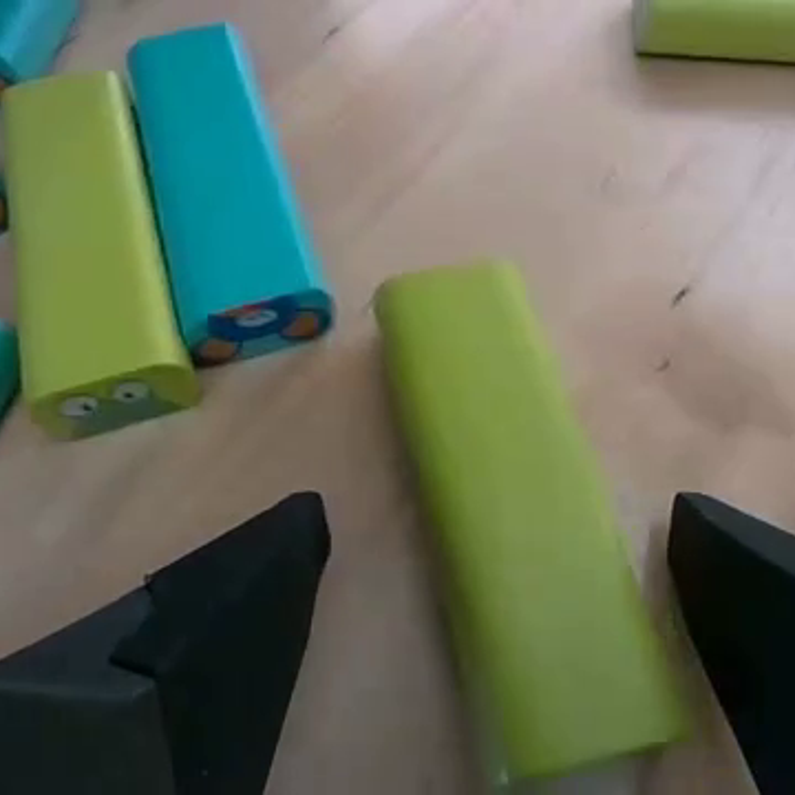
Which side should I shove the lime-yellow block located at x=107, y=372 from, left or right, so it slides out of the frame across the more distant side edge?

Left.

Dragging the lime-yellow block located at x=107, y=372 to the left in the image: toward the centre or away from the centre?

Away from the centre.

